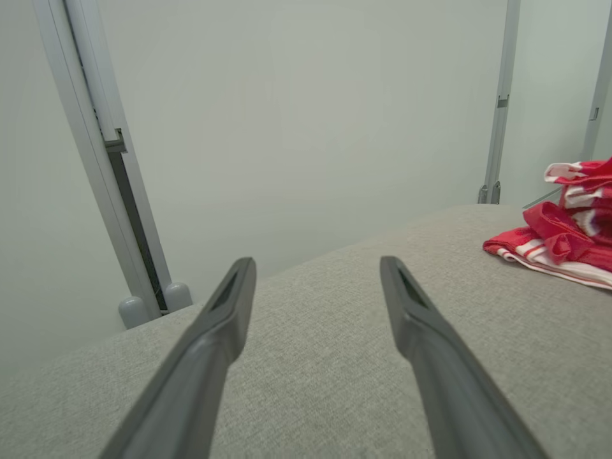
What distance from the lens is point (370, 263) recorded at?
0.316 metres

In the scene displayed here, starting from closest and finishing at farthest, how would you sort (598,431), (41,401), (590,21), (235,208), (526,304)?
(598,431) < (41,401) < (526,304) < (235,208) < (590,21)

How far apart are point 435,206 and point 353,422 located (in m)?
0.889

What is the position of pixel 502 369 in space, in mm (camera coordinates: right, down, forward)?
(109, 78, 163)

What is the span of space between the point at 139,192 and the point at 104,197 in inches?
1.91

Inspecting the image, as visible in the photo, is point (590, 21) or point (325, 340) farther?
point (590, 21)

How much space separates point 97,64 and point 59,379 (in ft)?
1.373

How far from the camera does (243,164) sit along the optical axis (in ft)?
1.933

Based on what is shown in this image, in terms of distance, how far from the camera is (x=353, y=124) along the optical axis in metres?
0.694

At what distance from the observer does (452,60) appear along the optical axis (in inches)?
31.51

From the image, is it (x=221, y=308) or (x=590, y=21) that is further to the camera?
(x=590, y=21)

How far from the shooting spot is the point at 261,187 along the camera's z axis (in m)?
0.618

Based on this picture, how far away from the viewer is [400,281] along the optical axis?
0.294ft

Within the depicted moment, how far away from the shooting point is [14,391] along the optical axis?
0.207 meters

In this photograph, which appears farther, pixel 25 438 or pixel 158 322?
pixel 158 322

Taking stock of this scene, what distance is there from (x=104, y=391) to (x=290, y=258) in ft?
1.709

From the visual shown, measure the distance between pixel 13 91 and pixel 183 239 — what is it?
295mm

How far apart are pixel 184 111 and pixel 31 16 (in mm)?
204

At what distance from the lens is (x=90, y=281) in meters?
0.510

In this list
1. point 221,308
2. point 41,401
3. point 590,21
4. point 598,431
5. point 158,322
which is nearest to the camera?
point 221,308

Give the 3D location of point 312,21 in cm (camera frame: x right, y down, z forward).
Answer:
(1.2, -38.2, 58.2)

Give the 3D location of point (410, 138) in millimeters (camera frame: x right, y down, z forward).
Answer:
(271, -237, 799)

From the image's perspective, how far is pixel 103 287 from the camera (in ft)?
1.716
